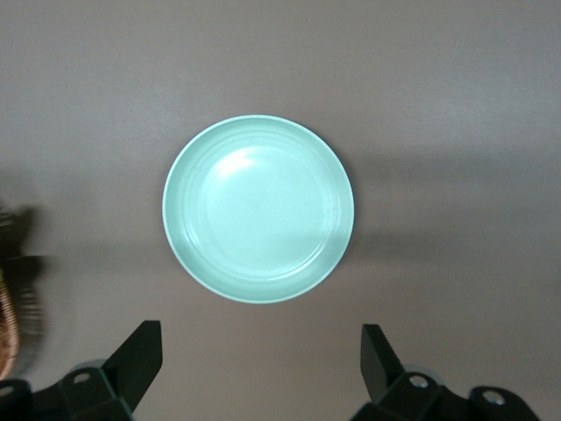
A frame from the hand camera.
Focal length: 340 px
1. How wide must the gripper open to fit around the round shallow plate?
approximately 19.8 cm
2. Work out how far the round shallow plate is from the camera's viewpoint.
approximately 37.2 cm
